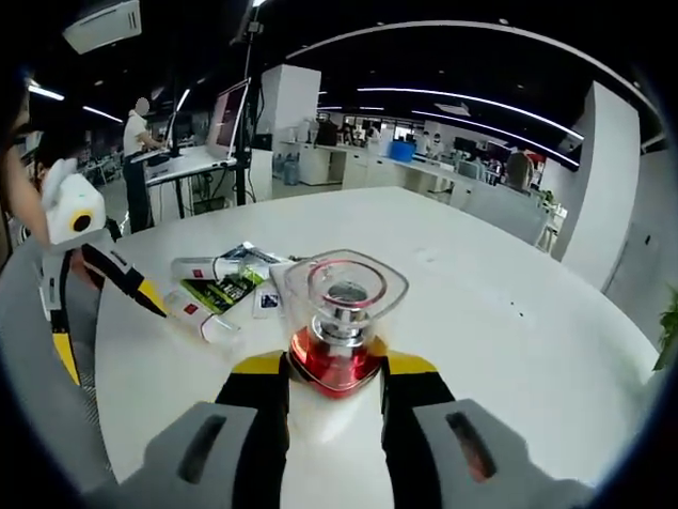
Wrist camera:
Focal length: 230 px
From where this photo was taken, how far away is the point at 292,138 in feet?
12
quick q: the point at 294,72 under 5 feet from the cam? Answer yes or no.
no
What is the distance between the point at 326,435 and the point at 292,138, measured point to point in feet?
14
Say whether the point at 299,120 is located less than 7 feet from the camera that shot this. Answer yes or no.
no
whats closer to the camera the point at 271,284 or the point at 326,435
point at 326,435
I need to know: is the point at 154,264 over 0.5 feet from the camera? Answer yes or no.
yes
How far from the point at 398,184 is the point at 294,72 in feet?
11
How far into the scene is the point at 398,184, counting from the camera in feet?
9
